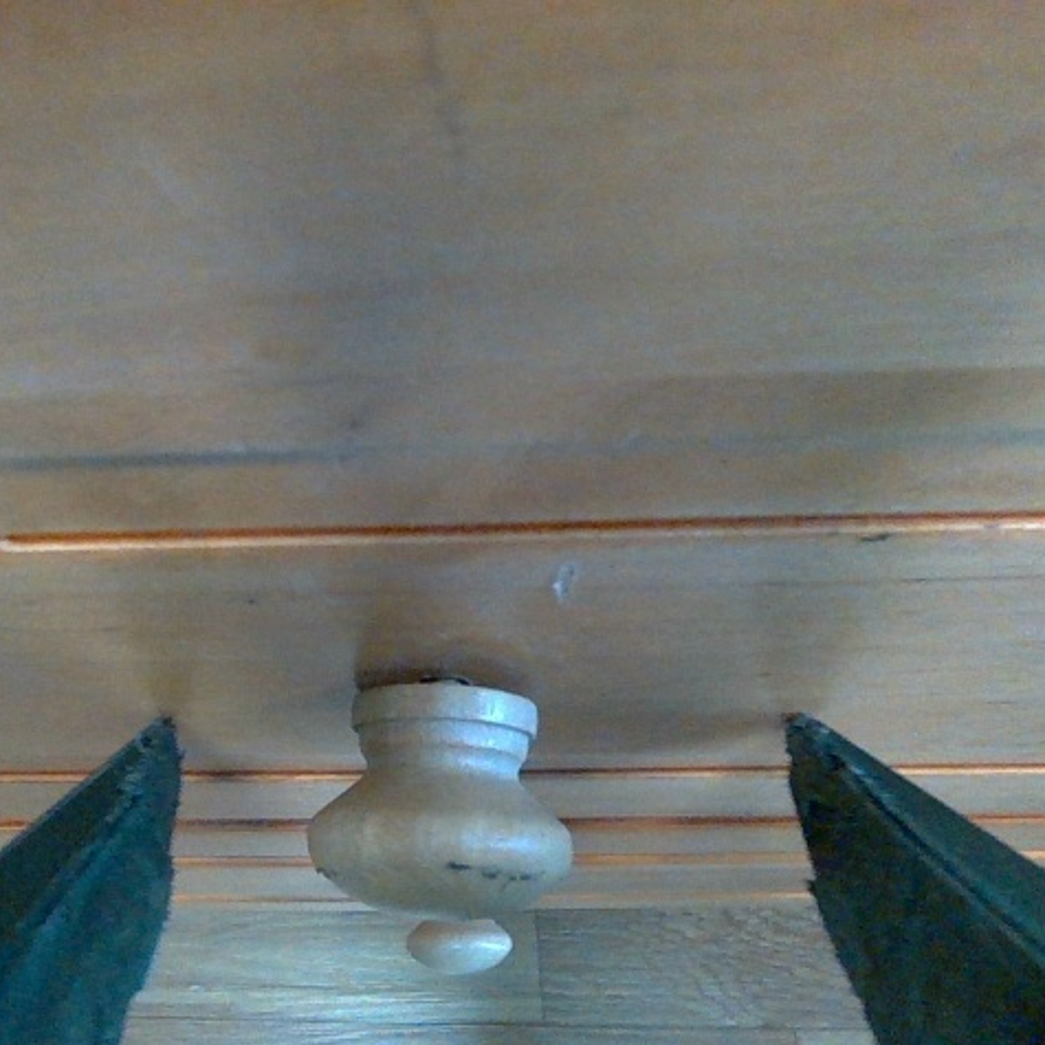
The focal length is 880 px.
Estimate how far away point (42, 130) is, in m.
0.036
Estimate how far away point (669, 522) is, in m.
0.062
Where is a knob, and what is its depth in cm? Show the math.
Location: (443, 821)
Edge pixels: (416, 911), (497, 690)
Apparent size = √((497 - 416)² + (911 - 690)²) = 235 px
Real size ≈ 2.2 cm
Distance = focal length × real size / apparent size = 880 × 2.2 / 235 = 8.2 cm
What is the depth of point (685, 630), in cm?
7.9
